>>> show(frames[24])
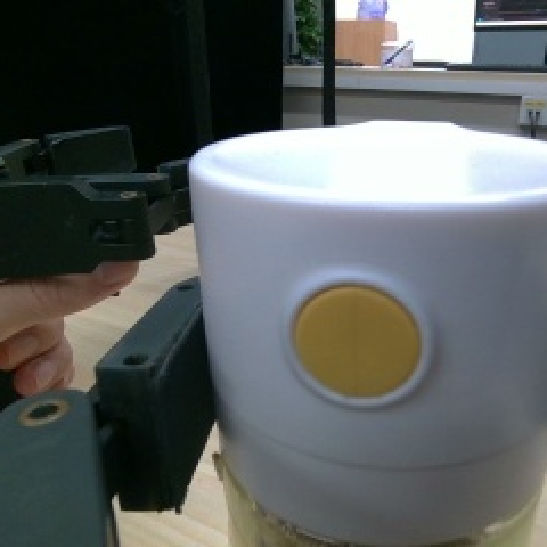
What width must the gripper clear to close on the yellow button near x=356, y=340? About 1.5 cm, judging by the image.
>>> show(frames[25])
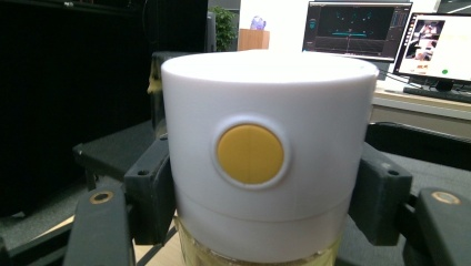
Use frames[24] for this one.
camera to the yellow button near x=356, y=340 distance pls The depth is 5.9 cm.
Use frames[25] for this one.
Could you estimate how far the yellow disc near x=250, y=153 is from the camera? 5.6 cm from the camera.
